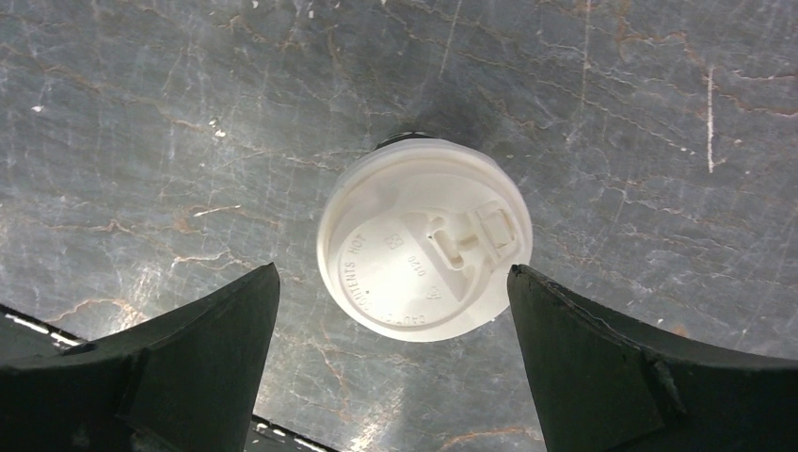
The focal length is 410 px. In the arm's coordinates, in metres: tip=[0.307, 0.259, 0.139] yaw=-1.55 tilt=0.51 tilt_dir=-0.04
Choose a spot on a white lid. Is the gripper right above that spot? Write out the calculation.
White lid: at (424, 230)
Going straight down, the gripper lands at: (392, 261)
Offset right in the image ≈ 0.012 m
Offset up in the image ≈ 0.013 m
Image right, in the arm's axes = (cos(yaw), sin(yaw)) = (cos(-1.55), sin(-1.55)) = (0.021, -1.000)
Image up, in the arm's axes = (-sin(yaw), cos(yaw)) = (1.000, 0.021)
Move = offset right · image right + offset up · image up = 0.012 · (0.021, -1.000) + 0.013 · (1.000, 0.021) = (0.013, -0.012) m
Goal = tip + move = (0.307, 0.259) + (0.013, -0.012) = (0.320, 0.247) m
Length of the move = √(0.013² + (-0.012)²) = 0.018 m
Lined up (within 0.02 m)? 0.018 < 0.02, so yes
